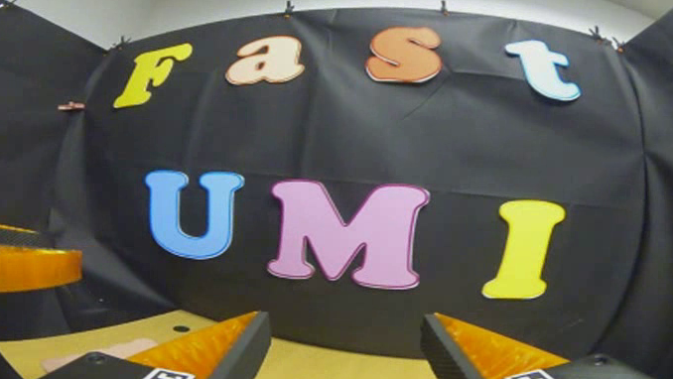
- Estimate depth: the spot at (516,196). [centimetres]
= 61.3
- How far off is the spot at (421,249) from whoever took this picture (centimetres)?
= 65.1
- Depth of the spot at (419,246) from the viewer (centimetres)?
= 65.2
- what's the real distance the spot at (516,196) to the spot at (398,35)
[centimetres]
= 56.8
